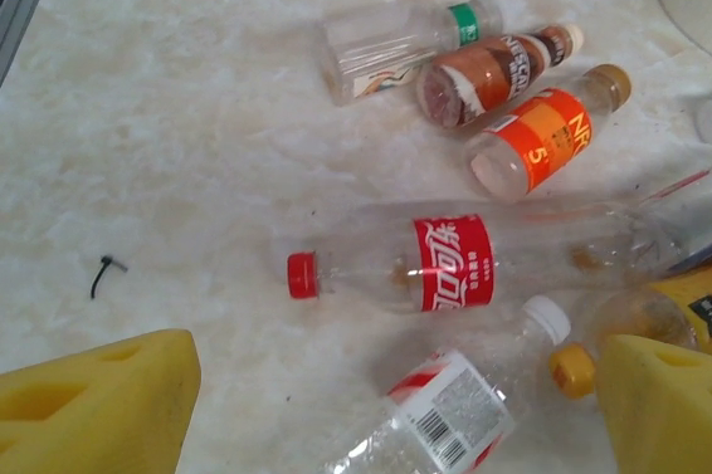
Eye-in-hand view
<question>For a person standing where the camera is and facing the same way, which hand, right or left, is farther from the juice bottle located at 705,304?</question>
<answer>left</answer>
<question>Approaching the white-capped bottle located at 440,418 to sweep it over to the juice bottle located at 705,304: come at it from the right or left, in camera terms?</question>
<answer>left</answer>
